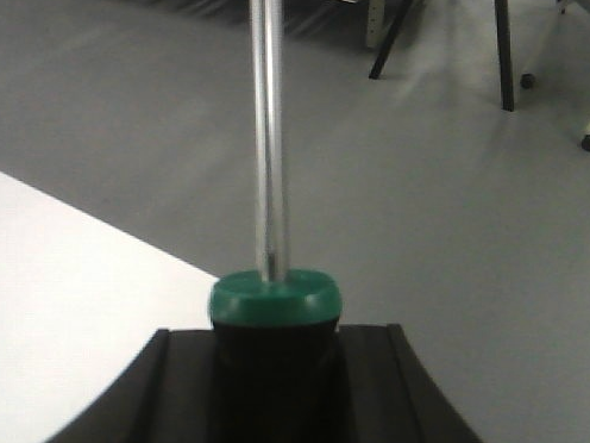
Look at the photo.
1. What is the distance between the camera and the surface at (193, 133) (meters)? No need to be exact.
approx. 2.1 metres
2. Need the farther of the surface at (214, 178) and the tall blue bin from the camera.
not visible
